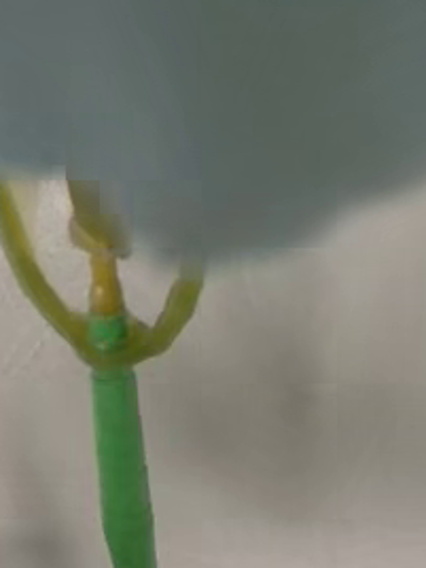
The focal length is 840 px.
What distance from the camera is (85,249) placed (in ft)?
0.350

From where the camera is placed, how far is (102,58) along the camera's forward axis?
10.0cm

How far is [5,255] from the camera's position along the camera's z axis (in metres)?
0.106

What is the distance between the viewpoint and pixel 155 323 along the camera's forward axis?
111 millimetres

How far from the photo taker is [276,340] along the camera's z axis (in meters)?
0.114

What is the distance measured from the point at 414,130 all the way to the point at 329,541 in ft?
0.195

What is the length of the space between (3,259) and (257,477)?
4.7 cm

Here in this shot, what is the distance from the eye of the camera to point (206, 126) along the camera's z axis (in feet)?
0.340

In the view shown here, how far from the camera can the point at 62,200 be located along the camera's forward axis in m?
0.105

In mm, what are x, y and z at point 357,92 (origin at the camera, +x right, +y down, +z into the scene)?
(18, -24, 104)

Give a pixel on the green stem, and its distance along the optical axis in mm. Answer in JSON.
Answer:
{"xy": [126, 526], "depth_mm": 118}

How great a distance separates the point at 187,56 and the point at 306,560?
0.073 m

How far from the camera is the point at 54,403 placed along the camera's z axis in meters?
0.112

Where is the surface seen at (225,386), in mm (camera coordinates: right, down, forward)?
(2, 14, 114)
